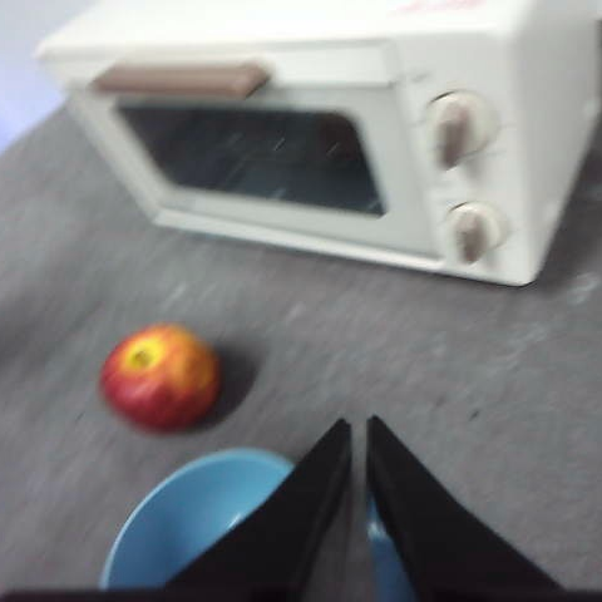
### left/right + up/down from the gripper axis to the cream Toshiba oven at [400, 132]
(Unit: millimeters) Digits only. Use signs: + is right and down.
25, -44

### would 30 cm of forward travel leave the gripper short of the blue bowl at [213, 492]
No.

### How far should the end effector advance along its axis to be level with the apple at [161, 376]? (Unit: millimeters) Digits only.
219

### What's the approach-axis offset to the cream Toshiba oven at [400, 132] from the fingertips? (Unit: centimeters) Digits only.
23.3

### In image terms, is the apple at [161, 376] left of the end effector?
Yes.

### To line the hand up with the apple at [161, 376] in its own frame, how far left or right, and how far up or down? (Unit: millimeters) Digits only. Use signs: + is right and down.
-126, 107

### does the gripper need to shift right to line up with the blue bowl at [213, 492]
No.

